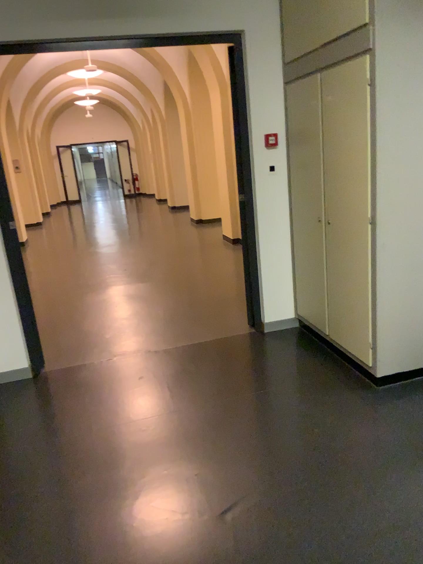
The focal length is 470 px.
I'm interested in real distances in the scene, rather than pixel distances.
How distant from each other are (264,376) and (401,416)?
0.89 m

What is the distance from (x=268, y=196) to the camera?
356 centimetres

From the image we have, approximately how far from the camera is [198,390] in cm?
297

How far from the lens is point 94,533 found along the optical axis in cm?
188

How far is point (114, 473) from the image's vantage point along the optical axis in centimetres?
224

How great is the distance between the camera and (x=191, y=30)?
312cm

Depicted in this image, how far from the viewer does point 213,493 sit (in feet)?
6.72

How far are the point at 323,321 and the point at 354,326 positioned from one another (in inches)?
15.2

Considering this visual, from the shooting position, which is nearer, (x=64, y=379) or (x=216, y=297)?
(x=64, y=379)

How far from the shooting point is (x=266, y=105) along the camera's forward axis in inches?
131

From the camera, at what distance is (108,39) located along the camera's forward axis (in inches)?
118

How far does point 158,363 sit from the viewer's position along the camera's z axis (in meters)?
3.42

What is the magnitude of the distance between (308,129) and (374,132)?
72 centimetres

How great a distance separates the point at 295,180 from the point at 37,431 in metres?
2.33

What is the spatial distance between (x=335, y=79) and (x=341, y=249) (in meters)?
0.97

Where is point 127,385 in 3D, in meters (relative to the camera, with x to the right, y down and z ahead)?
(-0.55, 0.73, 3.11)

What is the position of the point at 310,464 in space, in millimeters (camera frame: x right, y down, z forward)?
(464, 877, 2164)

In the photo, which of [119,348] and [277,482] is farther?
[119,348]

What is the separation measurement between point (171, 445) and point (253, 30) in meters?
2.73

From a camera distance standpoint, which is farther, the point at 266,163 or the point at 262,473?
the point at 266,163

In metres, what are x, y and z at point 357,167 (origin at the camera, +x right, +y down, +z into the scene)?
(0.80, -0.59, 2.54)

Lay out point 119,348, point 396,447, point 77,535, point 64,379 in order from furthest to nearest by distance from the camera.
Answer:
point 119,348 > point 64,379 > point 396,447 > point 77,535

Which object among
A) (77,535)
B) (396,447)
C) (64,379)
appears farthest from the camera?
(64,379)
